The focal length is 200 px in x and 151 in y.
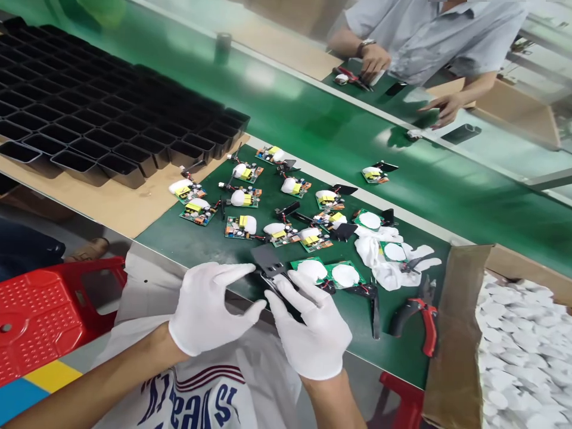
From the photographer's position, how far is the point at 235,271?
10.23 inches

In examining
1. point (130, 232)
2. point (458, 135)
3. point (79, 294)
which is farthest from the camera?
point (458, 135)

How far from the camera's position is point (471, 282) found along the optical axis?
1.445ft

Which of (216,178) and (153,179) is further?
(216,178)

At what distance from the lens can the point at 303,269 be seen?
336mm

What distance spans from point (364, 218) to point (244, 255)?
26.1 cm

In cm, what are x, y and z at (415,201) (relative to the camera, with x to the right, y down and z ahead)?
(41.6, -5.9, 80.7)

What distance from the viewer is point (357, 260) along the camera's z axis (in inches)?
16.40

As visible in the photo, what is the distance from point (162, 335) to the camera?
238 mm

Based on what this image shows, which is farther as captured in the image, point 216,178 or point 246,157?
point 246,157

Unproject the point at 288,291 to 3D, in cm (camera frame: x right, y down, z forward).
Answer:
(0.0, 12.9, 26.4)

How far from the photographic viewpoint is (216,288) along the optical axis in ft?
0.76

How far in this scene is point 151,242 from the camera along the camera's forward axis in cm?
26.7

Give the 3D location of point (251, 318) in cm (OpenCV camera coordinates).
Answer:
(-4.7, 18.2, 26.1)

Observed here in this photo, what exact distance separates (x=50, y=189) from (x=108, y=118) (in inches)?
7.20

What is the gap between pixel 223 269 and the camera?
0.843 feet

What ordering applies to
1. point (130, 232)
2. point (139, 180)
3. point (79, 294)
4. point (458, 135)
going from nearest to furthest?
point (130, 232)
point (139, 180)
point (79, 294)
point (458, 135)

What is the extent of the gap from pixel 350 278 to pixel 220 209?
259 mm

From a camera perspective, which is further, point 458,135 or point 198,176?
point 458,135

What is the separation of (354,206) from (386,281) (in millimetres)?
197

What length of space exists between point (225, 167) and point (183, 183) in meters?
0.11

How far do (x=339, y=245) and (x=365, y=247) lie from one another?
0.05 m

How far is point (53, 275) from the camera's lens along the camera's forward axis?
383 mm
